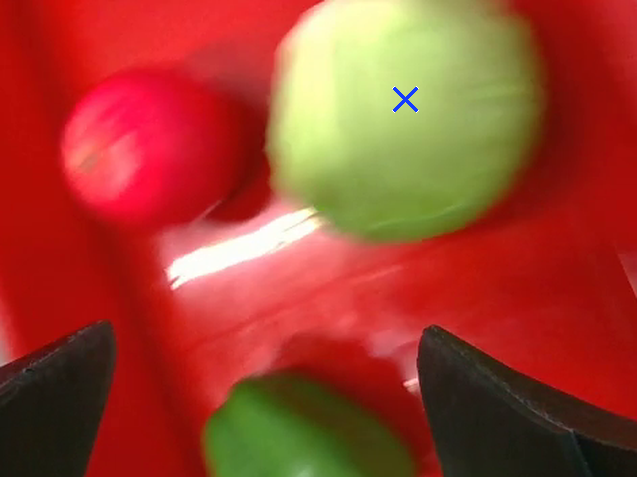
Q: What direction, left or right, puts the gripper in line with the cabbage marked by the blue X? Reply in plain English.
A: Right, as far as I can tell.
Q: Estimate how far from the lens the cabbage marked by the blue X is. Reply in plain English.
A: 16.9cm from the camera.
